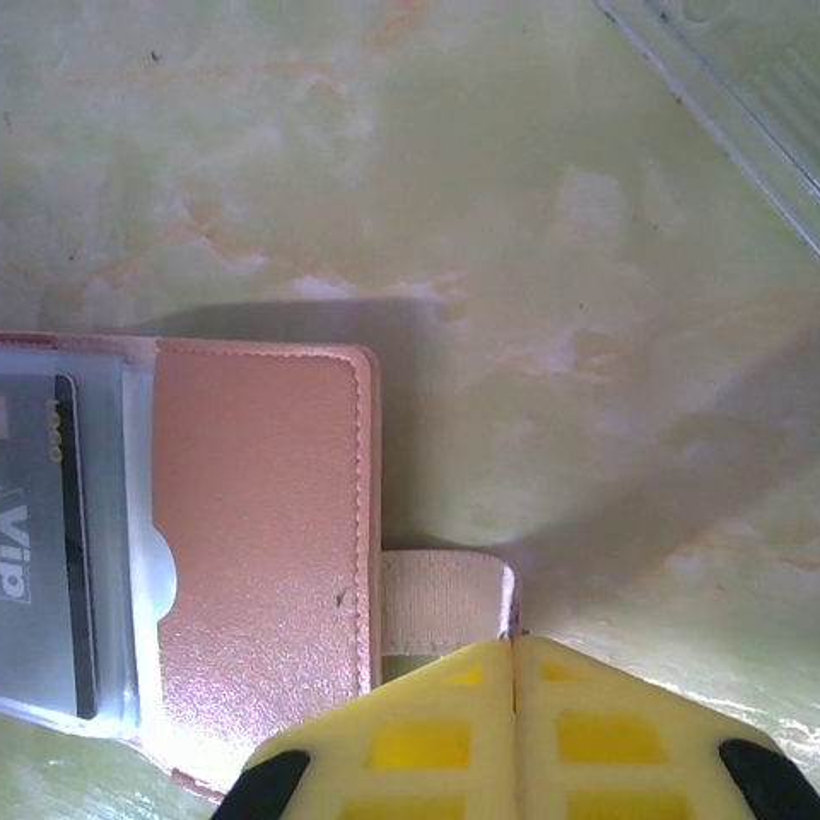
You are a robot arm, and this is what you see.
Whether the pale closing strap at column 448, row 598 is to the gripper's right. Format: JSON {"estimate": false}
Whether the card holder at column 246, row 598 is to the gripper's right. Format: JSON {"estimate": false}
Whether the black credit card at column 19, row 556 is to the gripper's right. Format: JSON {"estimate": false}
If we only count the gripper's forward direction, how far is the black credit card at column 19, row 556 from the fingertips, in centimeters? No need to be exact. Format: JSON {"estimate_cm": 6}
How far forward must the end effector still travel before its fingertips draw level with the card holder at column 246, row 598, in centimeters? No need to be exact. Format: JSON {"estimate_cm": 4}
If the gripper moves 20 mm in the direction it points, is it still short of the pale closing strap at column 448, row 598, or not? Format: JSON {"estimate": true}
